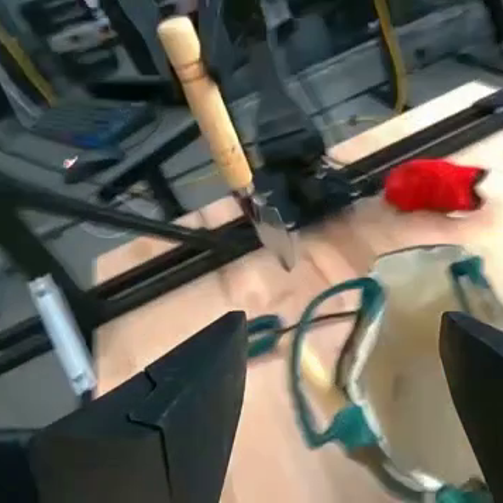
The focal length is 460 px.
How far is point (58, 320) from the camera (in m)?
0.565
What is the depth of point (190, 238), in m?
0.633
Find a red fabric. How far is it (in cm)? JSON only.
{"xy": [430, 185], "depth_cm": 58.8}
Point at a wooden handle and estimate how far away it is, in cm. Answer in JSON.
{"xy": [176, 31], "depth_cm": 21.4}
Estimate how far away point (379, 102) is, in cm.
290.7
